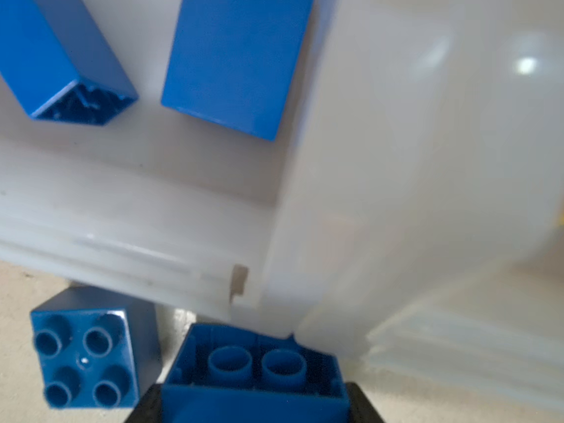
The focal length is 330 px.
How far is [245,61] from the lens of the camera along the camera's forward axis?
0.086 m

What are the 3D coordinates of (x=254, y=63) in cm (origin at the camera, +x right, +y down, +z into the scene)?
(-0.8, -3.6, 8.7)

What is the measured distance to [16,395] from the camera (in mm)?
123

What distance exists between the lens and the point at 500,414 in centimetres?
12.1

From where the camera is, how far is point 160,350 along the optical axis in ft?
0.391

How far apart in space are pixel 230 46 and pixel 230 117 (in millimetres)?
17

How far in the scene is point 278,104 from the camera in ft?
0.291

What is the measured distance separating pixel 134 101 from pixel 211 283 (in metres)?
0.062

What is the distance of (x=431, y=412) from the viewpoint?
12.1 cm

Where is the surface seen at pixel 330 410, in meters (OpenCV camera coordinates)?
(0.012, 0.046, 0.084)

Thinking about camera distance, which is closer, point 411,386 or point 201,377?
point 201,377

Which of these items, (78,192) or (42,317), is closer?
(78,192)

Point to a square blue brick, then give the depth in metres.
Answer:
(87, 361), 0.100 metres

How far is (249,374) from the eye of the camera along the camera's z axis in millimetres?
90

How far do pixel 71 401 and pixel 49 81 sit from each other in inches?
3.48

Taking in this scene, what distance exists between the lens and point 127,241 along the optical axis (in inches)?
2.63

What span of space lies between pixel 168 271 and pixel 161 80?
5.8 cm

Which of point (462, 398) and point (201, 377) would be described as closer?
point (201, 377)
